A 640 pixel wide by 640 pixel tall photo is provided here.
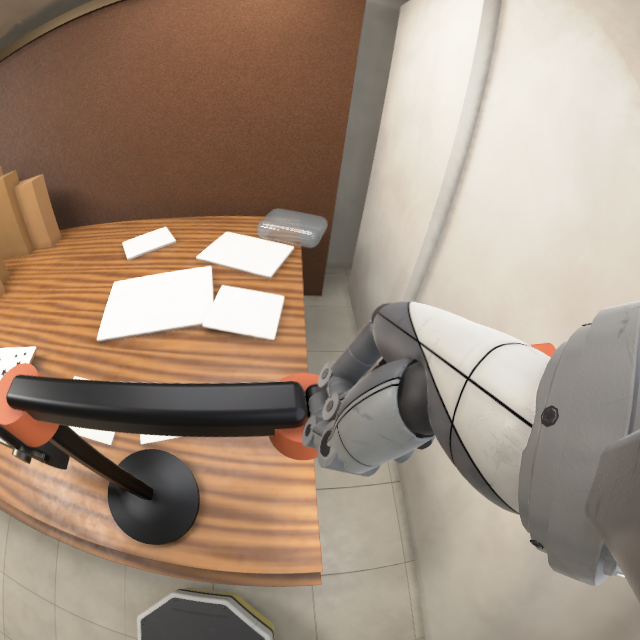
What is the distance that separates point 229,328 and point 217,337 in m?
0.054

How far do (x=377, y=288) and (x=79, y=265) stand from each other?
1.710 metres

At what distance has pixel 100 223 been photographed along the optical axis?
1629 millimetres

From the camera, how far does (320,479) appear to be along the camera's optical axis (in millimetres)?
1311

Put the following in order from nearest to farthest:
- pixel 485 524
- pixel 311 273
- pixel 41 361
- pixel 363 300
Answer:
pixel 485 524 < pixel 41 361 < pixel 363 300 < pixel 311 273

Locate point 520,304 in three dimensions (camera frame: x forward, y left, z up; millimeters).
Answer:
(645, -535, 41)

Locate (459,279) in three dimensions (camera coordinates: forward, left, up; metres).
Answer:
(0.946, -0.498, 0.145)

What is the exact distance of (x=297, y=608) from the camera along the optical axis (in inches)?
32.28

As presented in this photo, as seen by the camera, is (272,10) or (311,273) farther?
(311,273)

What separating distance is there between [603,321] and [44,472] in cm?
107.2

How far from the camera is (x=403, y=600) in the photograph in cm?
85.7

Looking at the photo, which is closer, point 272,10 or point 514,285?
point 514,285

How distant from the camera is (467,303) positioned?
898 millimetres

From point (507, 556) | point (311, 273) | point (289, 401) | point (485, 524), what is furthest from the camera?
point (311, 273)

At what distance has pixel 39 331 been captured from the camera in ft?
2.721

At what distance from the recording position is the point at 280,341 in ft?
3.194

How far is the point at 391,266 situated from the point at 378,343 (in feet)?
4.559

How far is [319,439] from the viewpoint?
137mm

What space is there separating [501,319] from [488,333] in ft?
2.645

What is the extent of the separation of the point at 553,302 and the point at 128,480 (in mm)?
1010

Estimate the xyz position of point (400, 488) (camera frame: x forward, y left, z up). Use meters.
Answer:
(1.299, -0.421, -0.882)

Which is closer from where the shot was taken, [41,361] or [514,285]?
[514,285]

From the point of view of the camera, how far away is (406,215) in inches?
48.55
